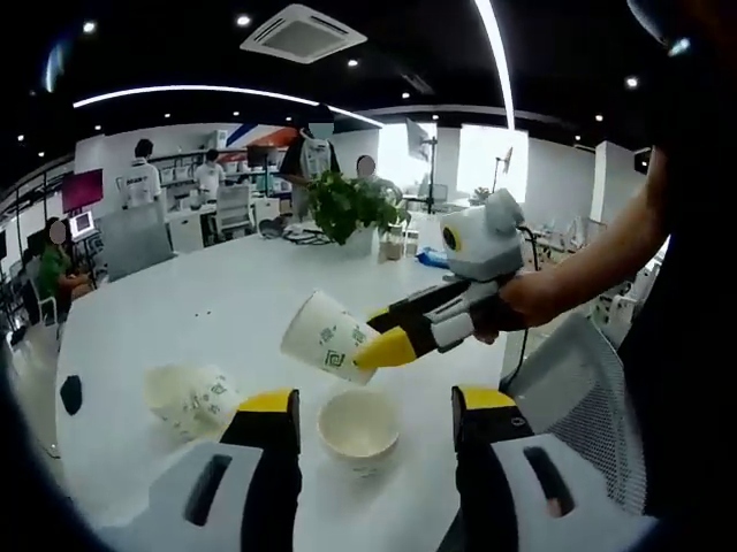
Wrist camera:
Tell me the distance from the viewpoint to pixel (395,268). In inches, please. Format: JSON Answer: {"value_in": 31.6}
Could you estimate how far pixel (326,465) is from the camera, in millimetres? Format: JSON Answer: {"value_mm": 216}
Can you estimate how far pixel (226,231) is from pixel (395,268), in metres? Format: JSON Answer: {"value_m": 2.659}
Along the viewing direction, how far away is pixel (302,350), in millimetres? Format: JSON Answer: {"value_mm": 196}
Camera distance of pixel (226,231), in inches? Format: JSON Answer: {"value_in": 101.8}
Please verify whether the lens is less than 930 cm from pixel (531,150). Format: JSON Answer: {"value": true}
